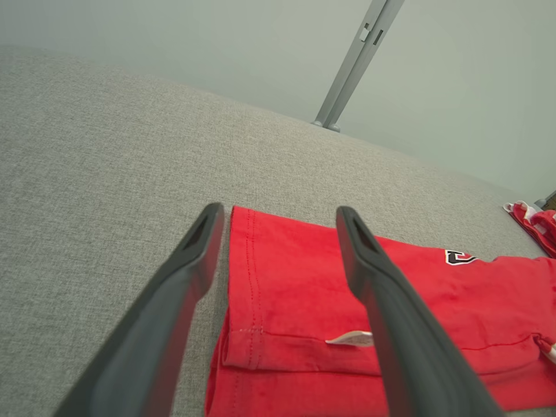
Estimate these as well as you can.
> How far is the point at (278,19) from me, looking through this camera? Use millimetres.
550 mm
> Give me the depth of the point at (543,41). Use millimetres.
632 mm
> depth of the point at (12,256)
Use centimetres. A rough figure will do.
15 cm
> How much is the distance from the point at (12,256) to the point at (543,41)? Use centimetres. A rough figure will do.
100 cm
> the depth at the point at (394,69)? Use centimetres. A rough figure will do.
67 cm
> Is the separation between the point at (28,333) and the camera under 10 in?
yes
